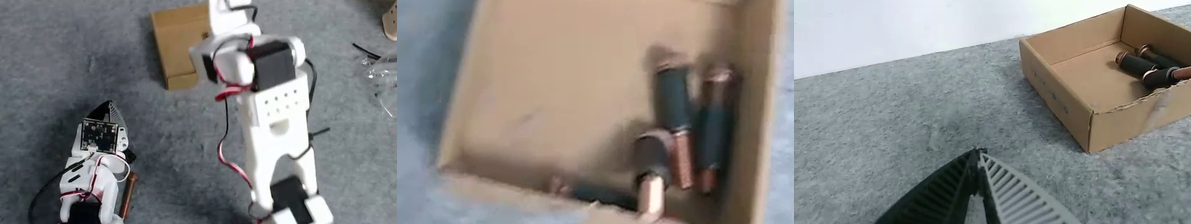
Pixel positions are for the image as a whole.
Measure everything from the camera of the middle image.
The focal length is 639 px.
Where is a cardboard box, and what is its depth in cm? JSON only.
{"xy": [572, 37], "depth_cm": 36.7}
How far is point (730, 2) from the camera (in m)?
0.37
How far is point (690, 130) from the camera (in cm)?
34.4
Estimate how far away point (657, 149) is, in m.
0.33
